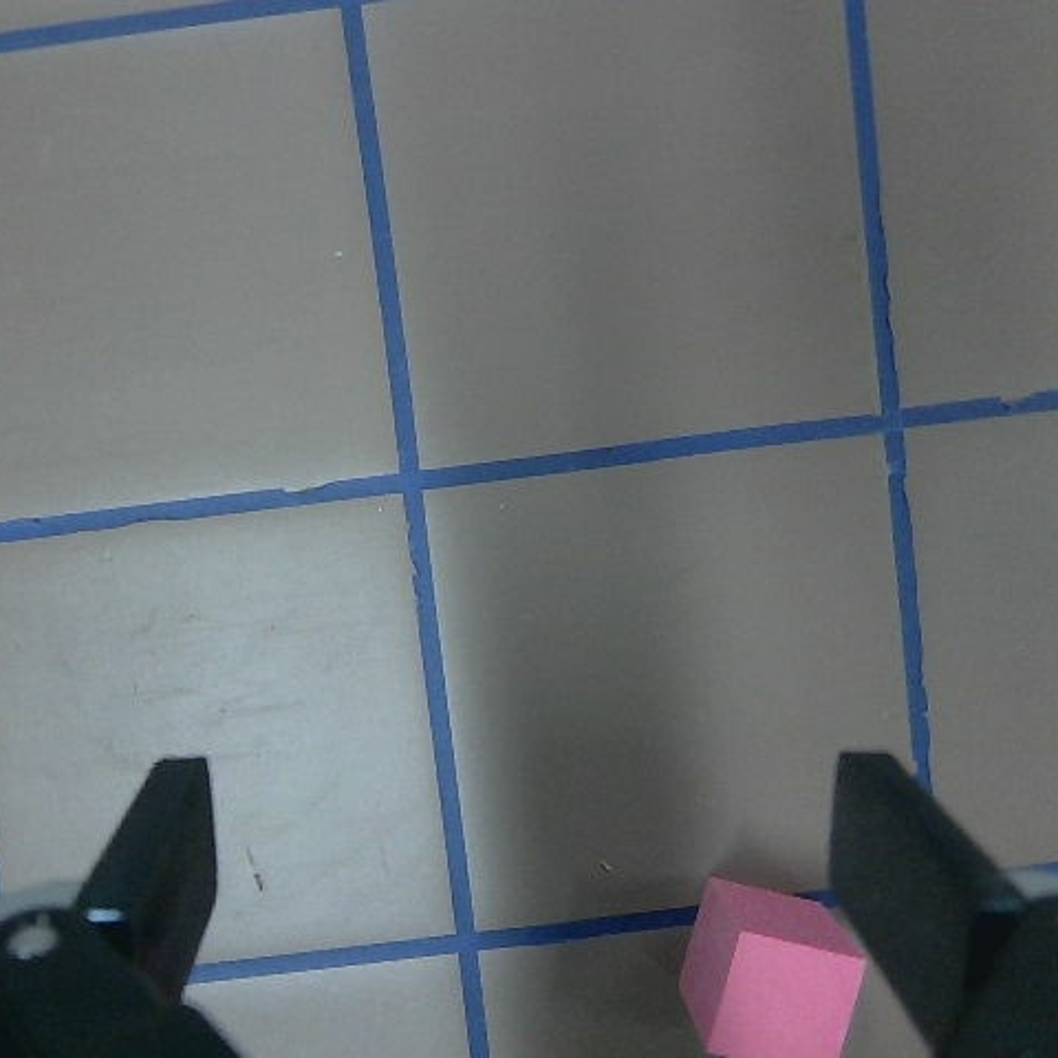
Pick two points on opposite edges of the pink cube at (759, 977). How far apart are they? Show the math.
Actual span ≈ 8.2 cm
Edge pixels: (684, 959), (855, 1000)
Span in the image = √((855 − 684)² + (1000 − 959)²) = 176 px
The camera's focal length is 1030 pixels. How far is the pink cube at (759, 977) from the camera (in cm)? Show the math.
Depth = focal length × actual span / span in the image = 1030 × 8.2 / 176 = 48.0 cm
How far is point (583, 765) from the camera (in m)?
0.518
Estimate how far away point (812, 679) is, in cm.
51.4
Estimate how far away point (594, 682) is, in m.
0.515
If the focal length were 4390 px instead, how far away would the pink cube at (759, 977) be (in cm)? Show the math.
Depth = focal length × actual span / span in the image = 4390 × 8.2 / 176 = 204.5 cm
